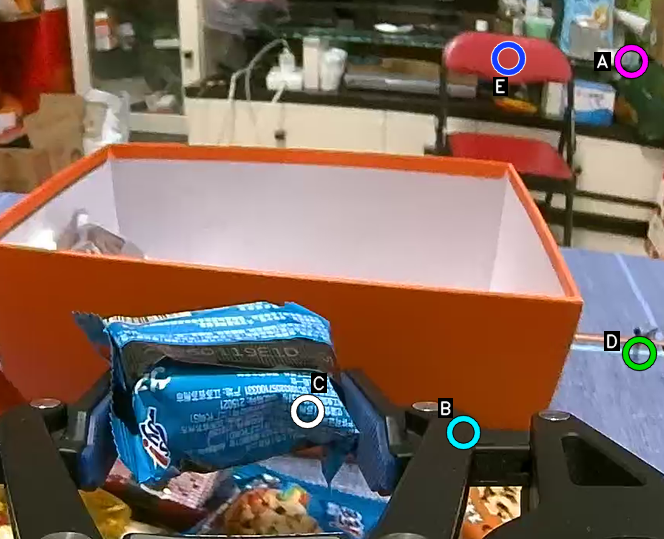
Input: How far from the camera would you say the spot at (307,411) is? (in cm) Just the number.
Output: 11.6
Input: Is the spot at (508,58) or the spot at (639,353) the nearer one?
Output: spot at (639,353)
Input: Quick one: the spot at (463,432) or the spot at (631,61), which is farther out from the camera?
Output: spot at (631,61)
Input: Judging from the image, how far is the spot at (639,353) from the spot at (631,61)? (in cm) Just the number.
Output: 131.2
